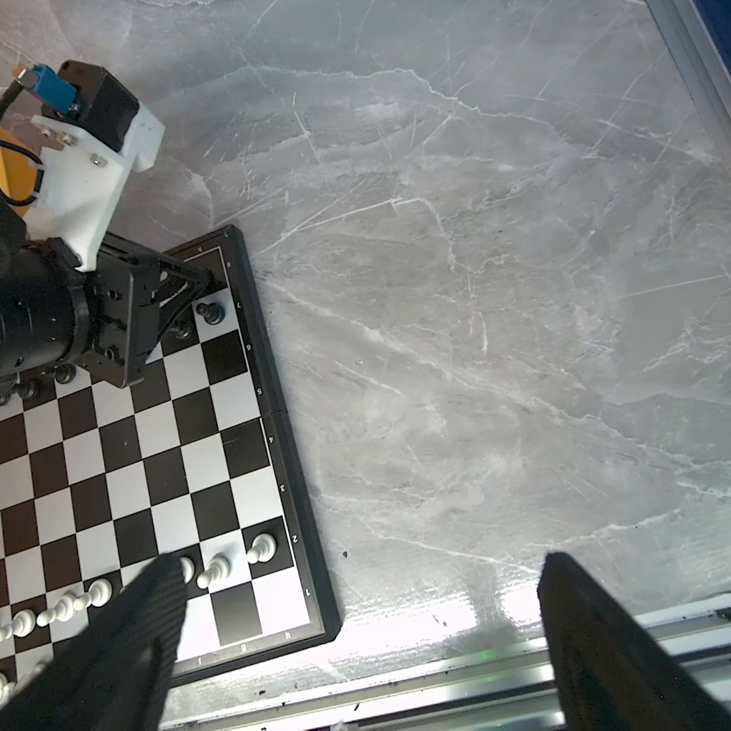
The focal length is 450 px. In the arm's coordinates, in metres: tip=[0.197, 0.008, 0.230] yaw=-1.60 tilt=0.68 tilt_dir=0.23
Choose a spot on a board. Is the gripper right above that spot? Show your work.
Board: at (99, 475)
Going straight down, the gripper lands at: (420, 459)
Offset right in the picture ≈ -0.238 m
Offset up in the picture ≈ -0.013 m
Picture right, in the arm's axes = (cos(yaw), sin(yaw)) = (cos(-1.60), sin(-1.60)) = (-0.029, -1.000)
Picture up, in the arm's axes = (-sin(yaw), cos(yaw)) = (1.000, -0.029)
Move = offset right * picture right + offset up * picture up = -0.238 * (-0.029, -1.000) + (-0.013) * (1.000, -0.029) = (-0.006, 0.238) m
Goal = tip + move = (0.197, 0.008) + (-0.006, 0.238) = (0.191, 0.246) m
Distance to move = sqrt((-0.006)^2 + 0.238^2) = 0.238 m
Lined up (within 0.02 m)? 0.238 >= 0.02, so no
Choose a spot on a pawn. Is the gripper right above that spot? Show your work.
Pawn: at (218, 569)
Going straight down, the gripper lands at: (420, 459)
Offset right in the picture ≈ -0.133 m
Offset up in the picture ≈ -0.066 m
Picture right, in the arm's axes = (cos(yaw), sin(yaw)) = (cos(-1.60), sin(-1.60)) = (-0.029, -1.000)
Picture up, in the arm's axes = (-sin(yaw), cos(yaw)) = (1.000, -0.029)
Move = offset right * picture right + offset up * picture up = -0.133 * (-0.029, -1.000) + (-0.066) * (1.000, -0.029) = (-0.062, 0.135) m
Goal = tip + move = (0.197, 0.008) + (-0.062, 0.135) = (0.135, 0.143) m
Distance to move = sqrt((-0.062)^2 + 0.135^2) = 0.149 m
Lined up (within 0.02 m)? 0.149 >= 0.02, so no
